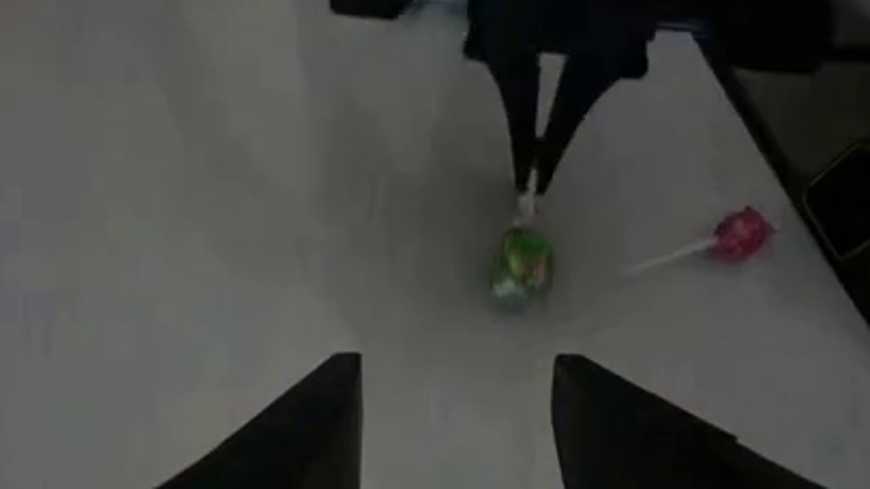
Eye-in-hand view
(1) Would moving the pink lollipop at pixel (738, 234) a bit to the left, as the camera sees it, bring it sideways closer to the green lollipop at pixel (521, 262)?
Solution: Yes.
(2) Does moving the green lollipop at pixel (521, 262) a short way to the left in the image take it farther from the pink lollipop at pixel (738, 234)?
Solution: Yes.
